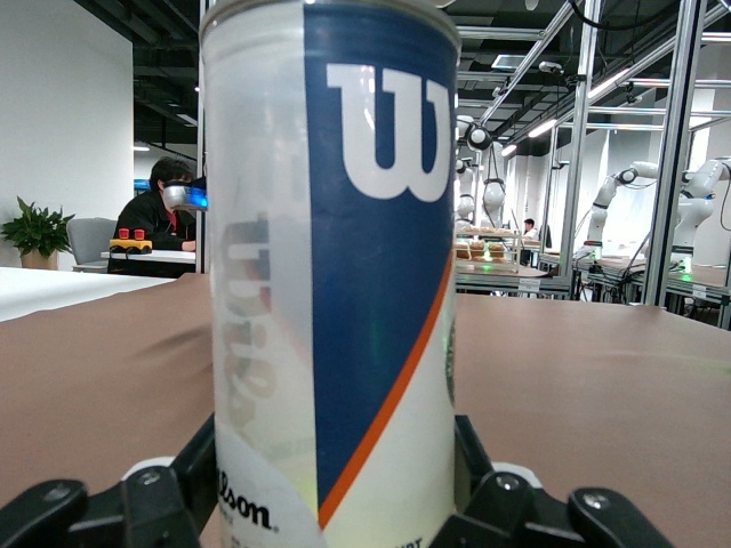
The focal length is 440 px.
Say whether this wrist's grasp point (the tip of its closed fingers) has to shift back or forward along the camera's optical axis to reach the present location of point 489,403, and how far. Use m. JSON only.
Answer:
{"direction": "forward", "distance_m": 0.257}

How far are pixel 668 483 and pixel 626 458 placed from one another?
0.108 feet

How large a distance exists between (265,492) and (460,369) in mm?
441

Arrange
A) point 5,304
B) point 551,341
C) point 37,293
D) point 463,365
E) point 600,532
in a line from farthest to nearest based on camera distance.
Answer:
point 37,293 > point 5,304 > point 551,341 > point 463,365 > point 600,532

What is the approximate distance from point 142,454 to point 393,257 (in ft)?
0.924

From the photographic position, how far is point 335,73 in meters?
0.094

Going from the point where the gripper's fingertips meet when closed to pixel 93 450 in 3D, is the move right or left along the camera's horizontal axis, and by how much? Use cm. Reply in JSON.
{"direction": "left", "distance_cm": 17.9}

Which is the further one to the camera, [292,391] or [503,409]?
[503,409]

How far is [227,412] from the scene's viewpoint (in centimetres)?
11.2

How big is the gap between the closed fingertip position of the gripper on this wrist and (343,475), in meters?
0.064

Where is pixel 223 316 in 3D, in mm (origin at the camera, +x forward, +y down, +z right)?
(110, 9, -36)

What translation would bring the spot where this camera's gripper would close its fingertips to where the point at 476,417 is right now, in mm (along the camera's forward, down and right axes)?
(226, 60, 105)

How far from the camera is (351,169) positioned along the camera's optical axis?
97mm

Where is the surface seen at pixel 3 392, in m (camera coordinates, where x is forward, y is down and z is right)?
(0.386, 0.099, -0.321)

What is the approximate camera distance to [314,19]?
0.306ft

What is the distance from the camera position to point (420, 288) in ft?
0.353

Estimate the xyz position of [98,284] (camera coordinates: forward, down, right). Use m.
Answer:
(1.010, 0.014, -0.621)

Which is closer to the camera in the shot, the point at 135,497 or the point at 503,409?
the point at 135,497

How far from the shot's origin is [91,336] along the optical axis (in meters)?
0.575

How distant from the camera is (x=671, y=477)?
0.304 meters

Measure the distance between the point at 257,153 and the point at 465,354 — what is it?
53.0cm

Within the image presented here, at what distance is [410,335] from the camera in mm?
107

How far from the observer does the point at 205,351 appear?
0.539 metres

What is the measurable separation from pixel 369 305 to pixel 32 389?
432 mm

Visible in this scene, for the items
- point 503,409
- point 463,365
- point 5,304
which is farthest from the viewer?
point 5,304

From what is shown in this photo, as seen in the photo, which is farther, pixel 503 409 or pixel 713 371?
pixel 713 371

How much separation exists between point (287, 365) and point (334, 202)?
0.128ft
